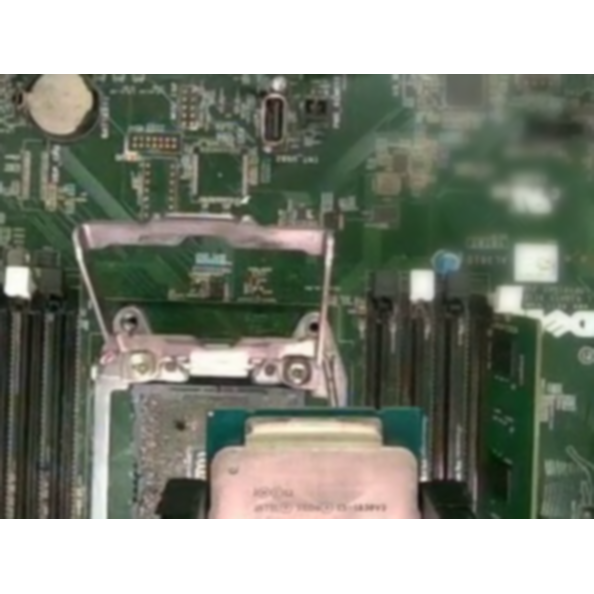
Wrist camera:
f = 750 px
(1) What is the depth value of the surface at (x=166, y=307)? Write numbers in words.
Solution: two hundred twenty-seven millimetres
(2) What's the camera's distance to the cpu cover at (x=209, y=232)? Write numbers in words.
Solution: two hundred eighteen millimetres
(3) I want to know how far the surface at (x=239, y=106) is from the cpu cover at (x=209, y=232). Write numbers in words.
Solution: forty millimetres
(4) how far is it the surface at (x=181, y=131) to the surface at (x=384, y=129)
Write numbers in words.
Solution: sixty-two millimetres
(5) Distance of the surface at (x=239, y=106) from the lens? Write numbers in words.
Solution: two hundred twenty-four millimetres
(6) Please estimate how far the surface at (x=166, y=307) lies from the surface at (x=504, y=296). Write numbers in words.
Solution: ninety-nine millimetres
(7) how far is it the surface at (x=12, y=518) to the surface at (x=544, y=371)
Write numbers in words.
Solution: one hundred sixty-six millimetres
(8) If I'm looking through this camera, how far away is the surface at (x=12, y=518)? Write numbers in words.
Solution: two hundred twenty-eight millimetres
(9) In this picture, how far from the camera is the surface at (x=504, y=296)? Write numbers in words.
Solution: two hundred nine millimetres
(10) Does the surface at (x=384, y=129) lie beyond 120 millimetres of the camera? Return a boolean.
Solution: true
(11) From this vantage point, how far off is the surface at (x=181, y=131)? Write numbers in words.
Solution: two hundred twenty-four millimetres
